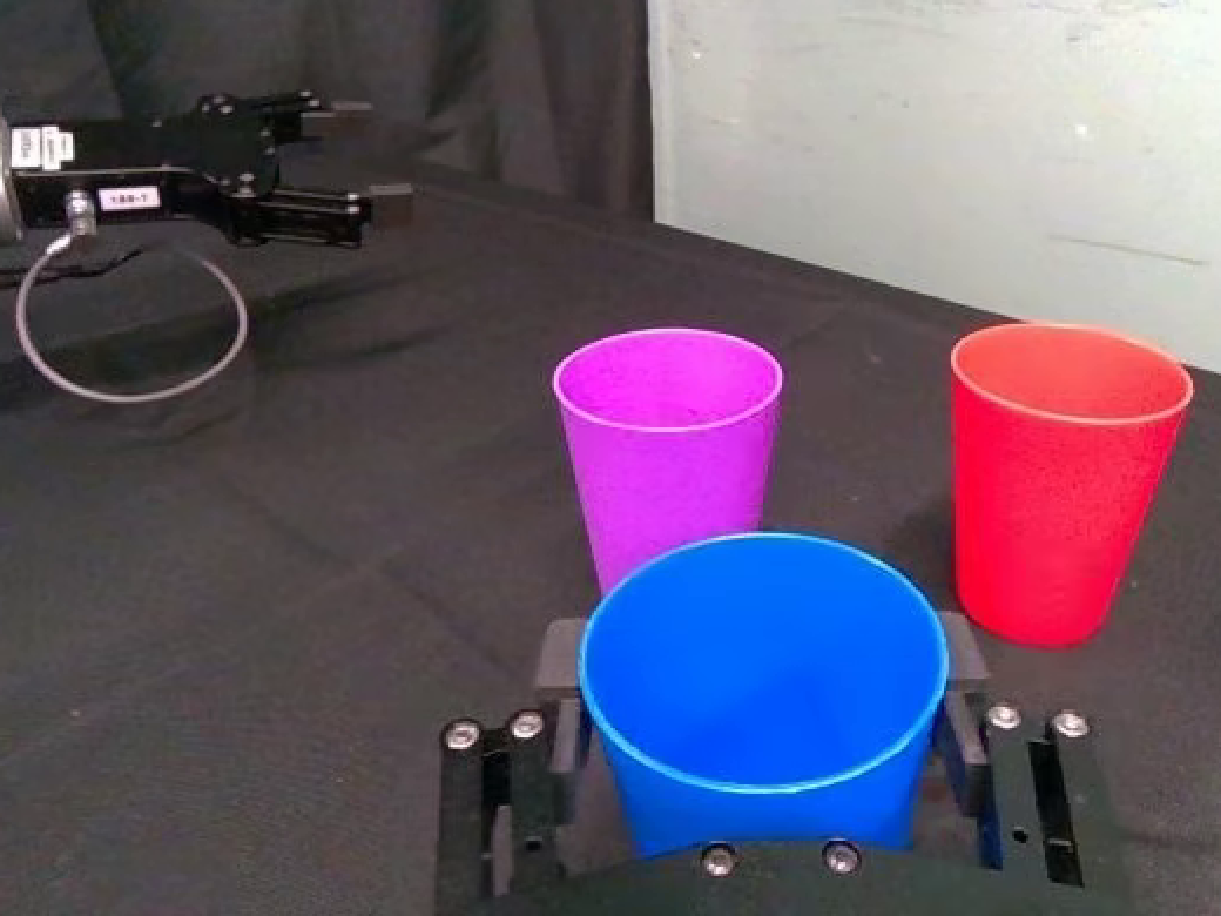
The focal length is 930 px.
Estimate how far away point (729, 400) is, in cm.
28.6
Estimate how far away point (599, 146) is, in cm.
97.7
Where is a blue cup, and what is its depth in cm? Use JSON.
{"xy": [764, 670], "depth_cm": 18.8}
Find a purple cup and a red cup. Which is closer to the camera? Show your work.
Purple cup: pixel (670, 409), depth ≈ 29.4 cm
Red cup: pixel (1097, 456), depth ≈ 23.5 cm
Comparison: 23.5 < 29.4
Closer to the camera: red cup
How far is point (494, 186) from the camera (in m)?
0.753
